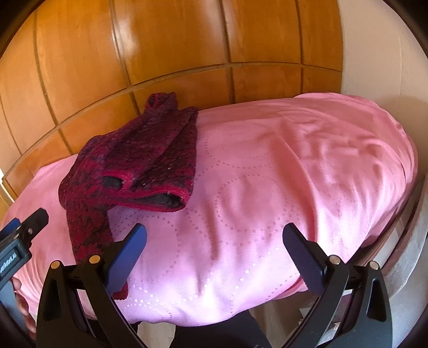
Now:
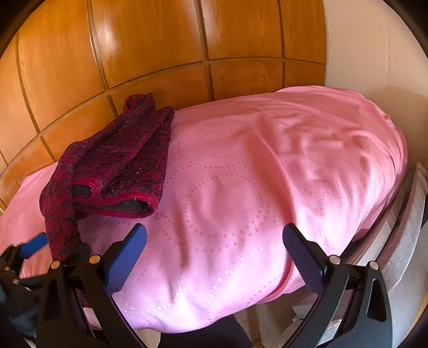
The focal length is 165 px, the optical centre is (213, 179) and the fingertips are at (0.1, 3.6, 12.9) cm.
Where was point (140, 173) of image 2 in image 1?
[172, 168]
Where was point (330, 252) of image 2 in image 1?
[343, 251]
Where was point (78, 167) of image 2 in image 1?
[107, 159]
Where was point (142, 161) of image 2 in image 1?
[172, 157]
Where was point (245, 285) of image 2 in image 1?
[269, 278]
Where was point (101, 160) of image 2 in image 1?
[129, 154]
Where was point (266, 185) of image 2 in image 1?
[290, 186]
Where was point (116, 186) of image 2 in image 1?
[147, 180]
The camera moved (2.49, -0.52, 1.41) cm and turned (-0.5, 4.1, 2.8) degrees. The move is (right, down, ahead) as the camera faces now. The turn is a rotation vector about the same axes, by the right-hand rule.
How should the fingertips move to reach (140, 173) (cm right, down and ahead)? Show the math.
In image 1: (172, 168)
Lens distortion: too large to triangulate
Depth ≈ 21.9 cm
Right of the camera ≈ -10.3 cm
Down from the camera ≈ -0.9 cm
From the fingertips = (right, down, depth) - fingertips = (-10.3, -0.9, 21.9) - (0.1, 3.6, 12.9) = (-10.4, -4.5, 9.0) cm
Between the fingers? no
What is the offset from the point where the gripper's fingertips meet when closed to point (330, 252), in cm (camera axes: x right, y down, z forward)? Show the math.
In image 1: (343, 251)
Lens distortion: too large to triangulate
Depth ≈ 16.5 cm
Right of the camera ≈ 15.9 cm
Down from the camera ≈ 9.8 cm
From the fingertips = (right, down, depth) - fingertips = (15.9, 9.8, 16.5) - (0.1, 3.6, 12.9) = (15.8, 6.2, 3.6) cm
Between the fingers? no
